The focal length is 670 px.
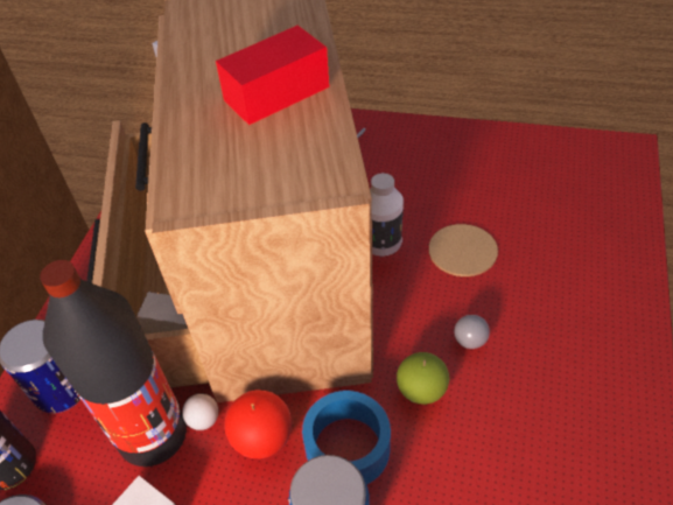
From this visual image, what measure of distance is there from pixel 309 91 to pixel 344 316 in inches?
9.43

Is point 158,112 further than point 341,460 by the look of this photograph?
Yes

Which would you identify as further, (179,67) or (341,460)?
(179,67)

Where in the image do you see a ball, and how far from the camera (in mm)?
(201,412), 775 mm

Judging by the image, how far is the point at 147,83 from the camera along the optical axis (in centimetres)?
248.3

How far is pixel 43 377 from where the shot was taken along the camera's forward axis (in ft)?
2.506

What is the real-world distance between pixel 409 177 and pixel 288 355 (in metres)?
0.425

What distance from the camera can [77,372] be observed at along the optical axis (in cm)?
61.1

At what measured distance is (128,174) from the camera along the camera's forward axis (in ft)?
3.106

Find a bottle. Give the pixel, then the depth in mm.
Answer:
[386,215], 911 mm

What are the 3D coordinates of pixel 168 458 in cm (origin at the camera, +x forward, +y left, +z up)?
(77.8, 20.0, -24.6)

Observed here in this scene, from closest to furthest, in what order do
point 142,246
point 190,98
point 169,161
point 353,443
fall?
1. point 169,161
2. point 190,98
3. point 353,443
4. point 142,246

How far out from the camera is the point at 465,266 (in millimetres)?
948

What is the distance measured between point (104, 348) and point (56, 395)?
0.822ft

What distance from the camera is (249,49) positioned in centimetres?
68.9

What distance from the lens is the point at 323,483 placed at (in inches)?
25.52

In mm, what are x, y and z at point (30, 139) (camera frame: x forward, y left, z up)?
(1413, 654, 243)

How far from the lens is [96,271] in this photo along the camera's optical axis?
2.577 ft

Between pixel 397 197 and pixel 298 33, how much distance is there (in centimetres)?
28.8
